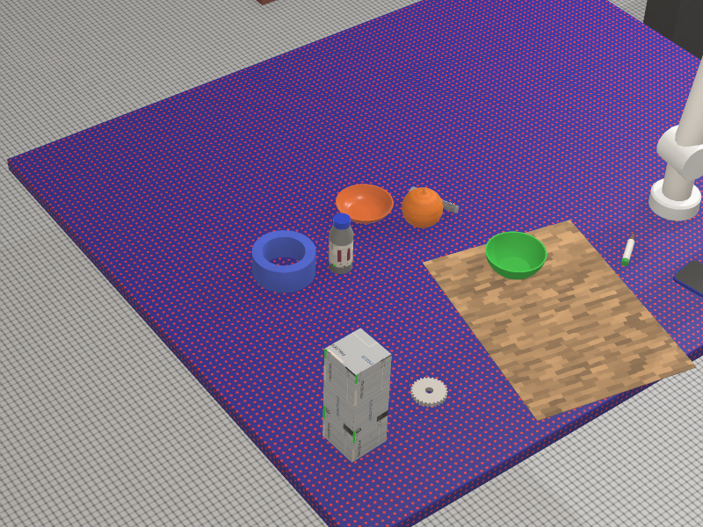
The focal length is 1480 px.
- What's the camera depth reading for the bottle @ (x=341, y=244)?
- approx. 2.58 metres
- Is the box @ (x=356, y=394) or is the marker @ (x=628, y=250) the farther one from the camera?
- the marker
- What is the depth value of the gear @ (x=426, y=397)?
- approx. 2.40 metres
